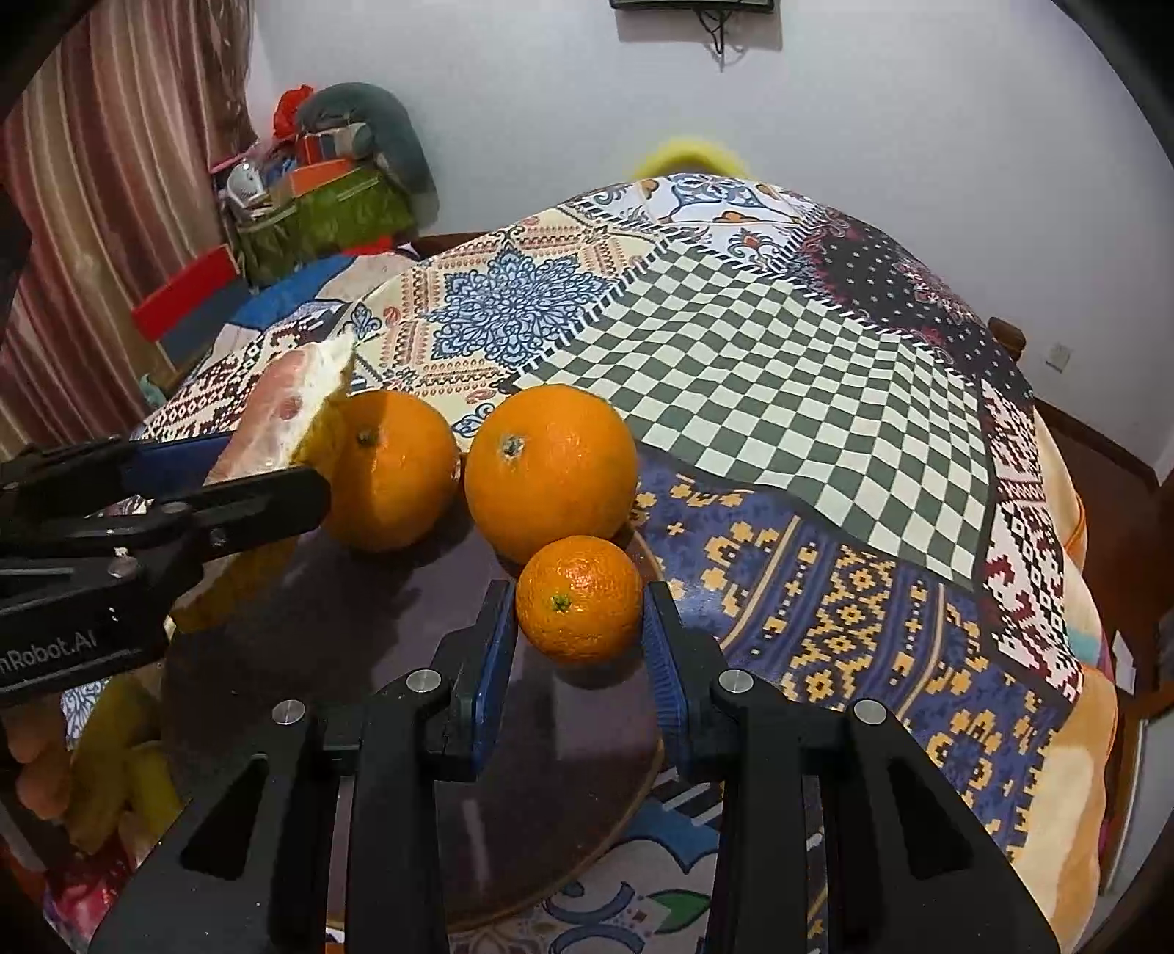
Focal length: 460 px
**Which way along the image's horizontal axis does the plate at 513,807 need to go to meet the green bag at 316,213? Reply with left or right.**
Left.

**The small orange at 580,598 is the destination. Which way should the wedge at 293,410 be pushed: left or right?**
Right.

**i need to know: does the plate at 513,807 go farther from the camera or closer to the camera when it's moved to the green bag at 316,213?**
Farther.

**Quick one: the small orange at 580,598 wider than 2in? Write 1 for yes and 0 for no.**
0

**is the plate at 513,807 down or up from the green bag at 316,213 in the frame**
Down.

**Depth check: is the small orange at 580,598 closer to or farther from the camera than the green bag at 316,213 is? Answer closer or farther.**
Closer.

